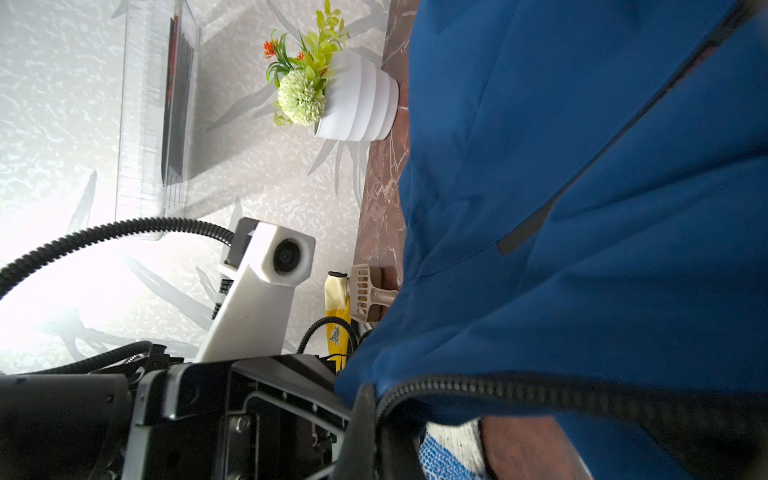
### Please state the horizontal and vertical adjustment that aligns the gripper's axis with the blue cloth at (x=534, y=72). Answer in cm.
right 9.3 cm; up 9.9 cm

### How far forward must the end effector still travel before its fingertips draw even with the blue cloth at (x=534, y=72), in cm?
about 11.5 cm

